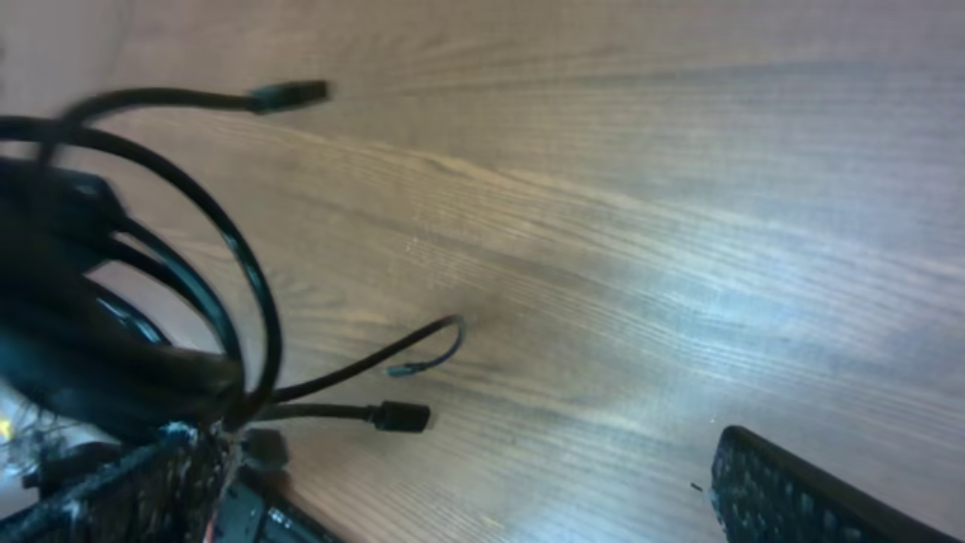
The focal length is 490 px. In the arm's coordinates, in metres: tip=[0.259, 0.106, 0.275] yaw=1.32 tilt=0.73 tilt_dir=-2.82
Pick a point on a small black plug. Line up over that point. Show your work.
Small black plug: at (397, 417)
Where the gripper would land: (654, 381)
Gap right in the picture ≈ -0.220 m
Gap up in the picture ≈ -0.038 m
Picture right, in the arm's axes = (cos(yaw), sin(yaw)) = (cos(1.32), sin(1.32)) = (0.248, 0.969)
Picture up, in the arm's axes = (-sin(yaw), cos(yaw)) = (-0.969, 0.248)
Move = gap right × picture right + gap up × picture up = -0.220 × (0.248, 0.969) + (-0.038) × (-0.969, 0.248) = (-0.018, -0.223) m
New position = tip + move = (0.259, 0.106) + (-0.018, -0.223) = (0.241, -0.117) m
Length of the move = √((-0.018)² + (-0.223)²) = 0.224 m
Lined up before moving (within 0.02 m)? 0.224 ≥ 0.02, so no
